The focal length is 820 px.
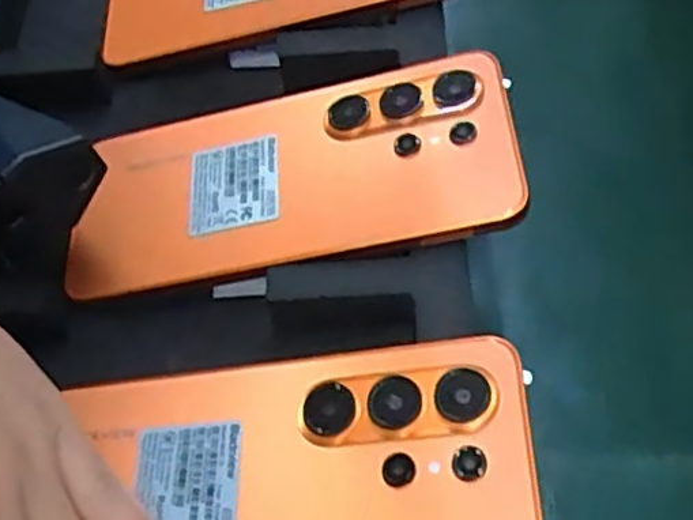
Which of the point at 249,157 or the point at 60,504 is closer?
the point at 60,504

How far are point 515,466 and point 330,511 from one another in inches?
2.11

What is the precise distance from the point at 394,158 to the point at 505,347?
87 millimetres

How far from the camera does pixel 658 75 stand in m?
0.439

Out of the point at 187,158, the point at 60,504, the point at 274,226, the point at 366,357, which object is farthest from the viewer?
the point at 187,158

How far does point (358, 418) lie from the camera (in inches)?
9.62

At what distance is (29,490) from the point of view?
0.727ft

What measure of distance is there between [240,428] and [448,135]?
0.124 meters

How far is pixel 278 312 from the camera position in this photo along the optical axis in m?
0.295

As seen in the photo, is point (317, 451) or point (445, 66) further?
point (445, 66)

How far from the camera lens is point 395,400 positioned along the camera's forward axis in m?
0.242

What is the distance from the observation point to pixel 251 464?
0.246 metres

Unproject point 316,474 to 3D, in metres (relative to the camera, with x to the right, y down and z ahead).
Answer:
(-0.009, 0.063, 0.240)

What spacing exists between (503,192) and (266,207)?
85mm

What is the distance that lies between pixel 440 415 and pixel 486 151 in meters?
0.099

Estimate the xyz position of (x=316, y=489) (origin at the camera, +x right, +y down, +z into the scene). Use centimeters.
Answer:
(-0.9, 6.6, 23.8)

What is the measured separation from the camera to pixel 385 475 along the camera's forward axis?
23.3 centimetres

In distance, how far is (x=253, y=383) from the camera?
259mm

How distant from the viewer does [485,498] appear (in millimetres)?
223

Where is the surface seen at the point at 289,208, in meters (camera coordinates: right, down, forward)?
(-0.021, -0.018, 0.296)

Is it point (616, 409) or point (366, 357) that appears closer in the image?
point (366, 357)

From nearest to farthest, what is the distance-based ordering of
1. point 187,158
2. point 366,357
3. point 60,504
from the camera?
1. point 60,504
2. point 366,357
3. point 187,158

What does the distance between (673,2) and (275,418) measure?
35.7 cm
